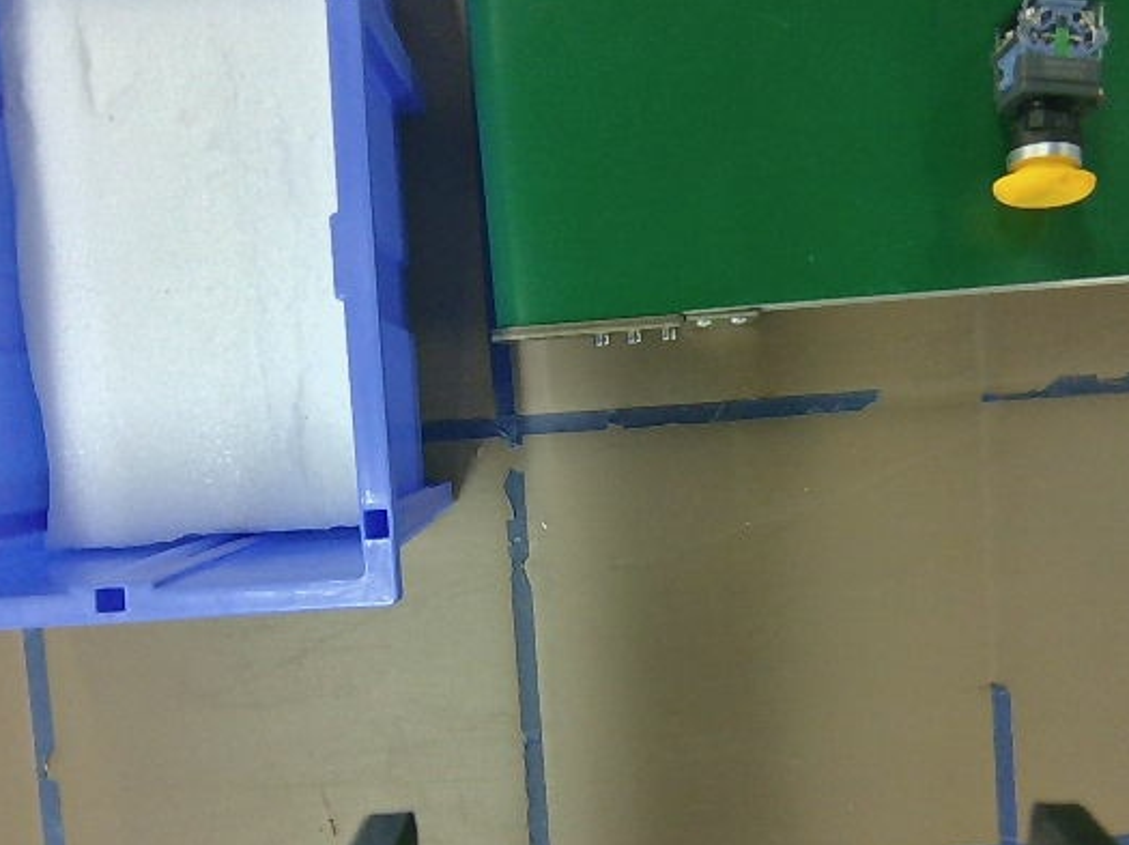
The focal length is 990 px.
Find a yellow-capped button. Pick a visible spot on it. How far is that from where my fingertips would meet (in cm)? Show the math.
Where the fingertips would meet: at (715, 831), depth: about 16.0 cm
Yellow-capped button: at (1046, 181), depth: about 40.3 cm
Forward = object depth - fingertip depth = 40.3 - 16.0 = 24.3 cm
Right of the fingertips: about 15.2 cm
Down from the fingertips: about -17.5 cm
Total distance = sqrt(forward^2 + right^2 + down^2) = sqrt(24.3^2 + 15.2^2 + (-17.5)^2) = 33.6 cm
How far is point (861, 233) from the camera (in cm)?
42.3
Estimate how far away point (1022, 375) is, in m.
0.499
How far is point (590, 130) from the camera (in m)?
0.415
